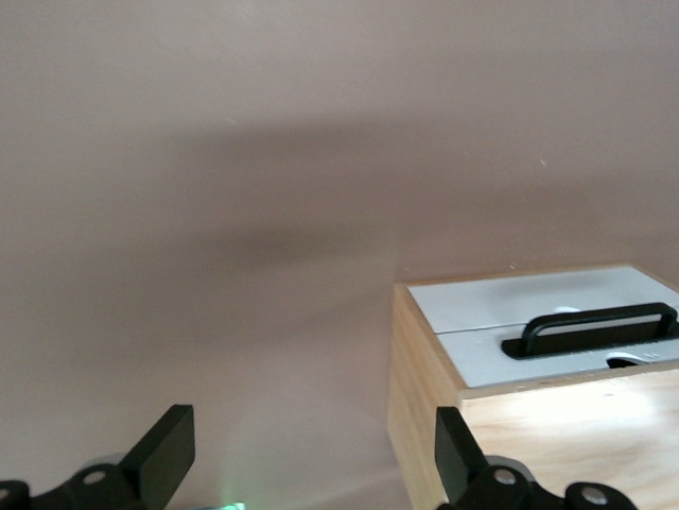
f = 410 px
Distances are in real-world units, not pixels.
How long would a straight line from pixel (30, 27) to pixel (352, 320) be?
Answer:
Around 43.3 centimetres
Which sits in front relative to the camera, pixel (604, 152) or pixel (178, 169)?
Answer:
Pixel (178, 169)
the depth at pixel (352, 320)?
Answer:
Around 53.5 centimetres
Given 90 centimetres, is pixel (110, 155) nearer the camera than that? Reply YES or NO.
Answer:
YES
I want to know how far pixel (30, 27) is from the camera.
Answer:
Around 34.6 centimetres
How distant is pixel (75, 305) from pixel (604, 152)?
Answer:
Around 64.3 centimetres
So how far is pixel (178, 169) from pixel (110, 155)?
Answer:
Around 6.3 centimetres
